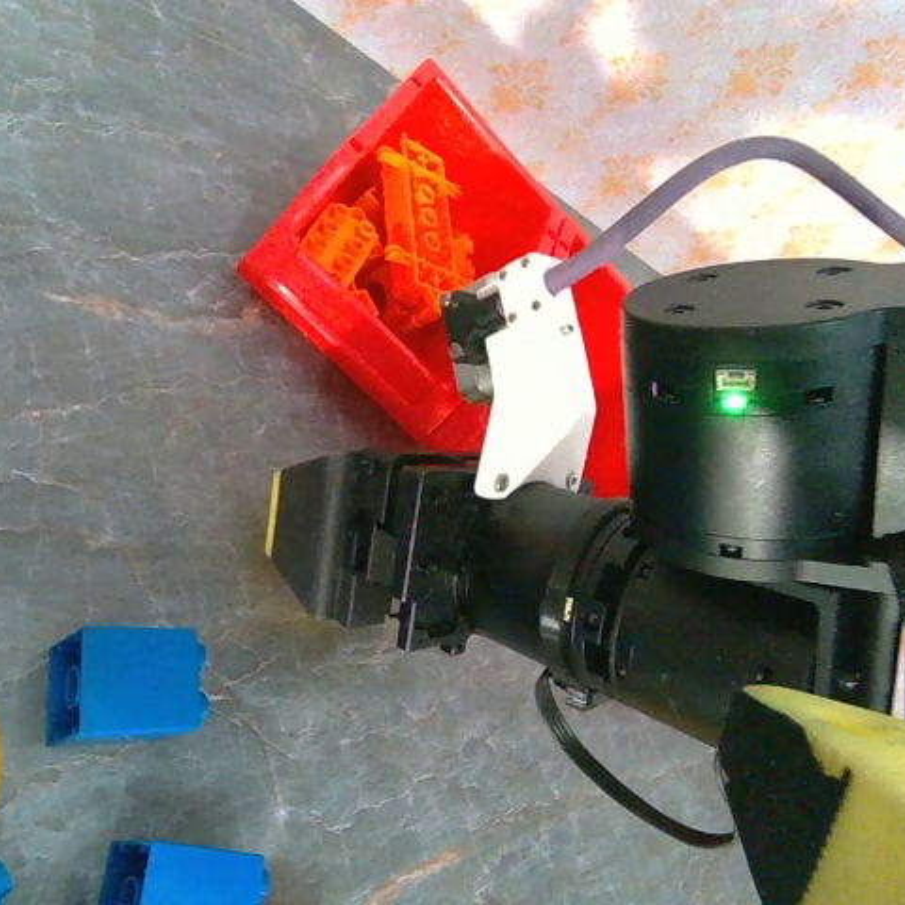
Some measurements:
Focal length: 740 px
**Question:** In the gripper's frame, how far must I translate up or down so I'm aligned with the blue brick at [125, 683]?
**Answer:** down: 88 millimetres

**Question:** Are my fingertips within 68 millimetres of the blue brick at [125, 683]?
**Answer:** no

